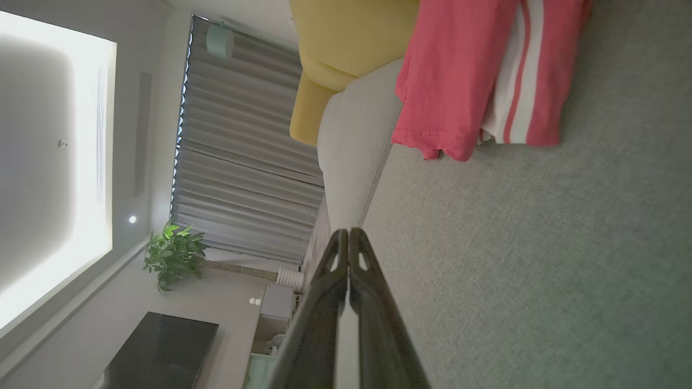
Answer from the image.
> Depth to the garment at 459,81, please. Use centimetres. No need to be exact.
18 centimetres
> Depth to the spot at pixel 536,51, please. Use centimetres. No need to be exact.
14 centimetres
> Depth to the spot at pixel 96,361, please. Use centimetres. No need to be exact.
211 centimetres
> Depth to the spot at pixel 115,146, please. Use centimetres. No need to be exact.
273 centimetres
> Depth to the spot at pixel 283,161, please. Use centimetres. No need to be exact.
364 centimetres
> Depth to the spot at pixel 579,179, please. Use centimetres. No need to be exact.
13 centimetres
